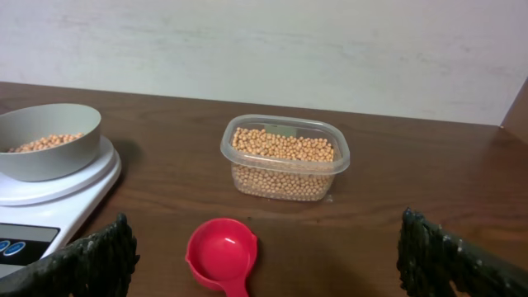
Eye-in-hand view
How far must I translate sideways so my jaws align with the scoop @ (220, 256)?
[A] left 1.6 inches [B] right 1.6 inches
A
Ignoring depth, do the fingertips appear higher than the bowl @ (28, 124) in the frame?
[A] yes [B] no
B
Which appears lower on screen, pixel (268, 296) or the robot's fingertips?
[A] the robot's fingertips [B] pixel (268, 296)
B
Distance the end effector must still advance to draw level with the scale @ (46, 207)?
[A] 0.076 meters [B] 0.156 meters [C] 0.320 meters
B
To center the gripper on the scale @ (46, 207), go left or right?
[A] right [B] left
B
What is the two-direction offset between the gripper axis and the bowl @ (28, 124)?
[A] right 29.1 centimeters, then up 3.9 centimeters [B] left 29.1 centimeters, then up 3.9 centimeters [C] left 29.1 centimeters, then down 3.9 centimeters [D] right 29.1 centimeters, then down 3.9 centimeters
C
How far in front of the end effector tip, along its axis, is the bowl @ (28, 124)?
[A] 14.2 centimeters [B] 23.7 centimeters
B
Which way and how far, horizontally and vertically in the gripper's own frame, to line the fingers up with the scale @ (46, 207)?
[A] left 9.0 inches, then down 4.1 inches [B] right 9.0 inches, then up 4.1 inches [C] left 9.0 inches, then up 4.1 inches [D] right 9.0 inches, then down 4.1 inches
A
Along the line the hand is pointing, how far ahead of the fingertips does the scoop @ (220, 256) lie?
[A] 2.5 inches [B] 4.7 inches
B
